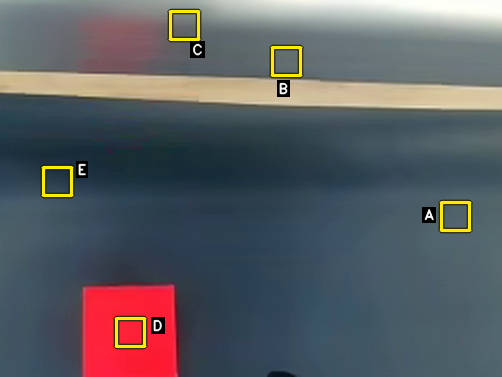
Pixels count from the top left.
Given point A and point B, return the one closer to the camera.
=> That's point B.
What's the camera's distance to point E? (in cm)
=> Estimated at 18.0 centimetres.
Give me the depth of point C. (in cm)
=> Approximately 11.9 centimetres.
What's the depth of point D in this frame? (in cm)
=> It's roughly 14.2 centimetres from the lens.
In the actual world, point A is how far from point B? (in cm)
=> About 12.9 centimetres, straight-line.
